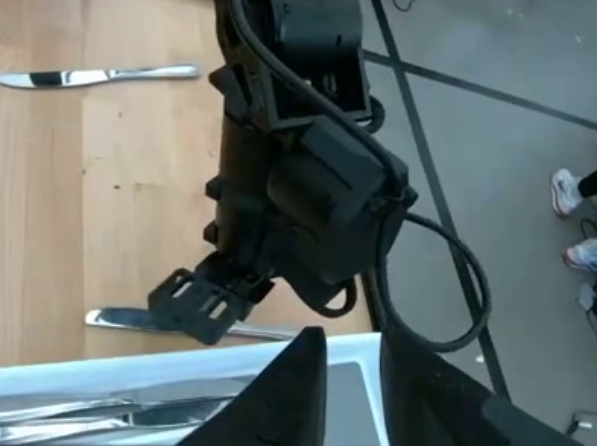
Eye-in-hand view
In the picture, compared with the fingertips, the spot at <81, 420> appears lower.
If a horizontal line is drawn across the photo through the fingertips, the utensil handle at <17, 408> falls below it.
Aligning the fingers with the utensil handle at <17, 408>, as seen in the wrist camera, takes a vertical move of 171 millimeters down.
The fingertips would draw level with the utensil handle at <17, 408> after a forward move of 203 millimeters.
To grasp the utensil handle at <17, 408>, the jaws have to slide left.
